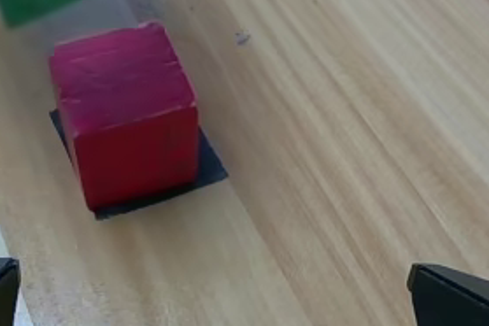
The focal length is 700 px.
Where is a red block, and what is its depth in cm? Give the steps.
Location: (125, 93)
Edges: (107, 33), (151, 194)
Span in pixels = sqrt((151 - 107)^2 + (194 - 33)^2) = 167 px
Real span: about 5.5 cm
Distance from the camera = focal length * real span / span in pixels = 700 * 5.5 / 167 = 23.1 cm
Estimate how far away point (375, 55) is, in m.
0.270
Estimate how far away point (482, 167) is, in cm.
24.0
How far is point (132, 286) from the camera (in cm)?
22.4
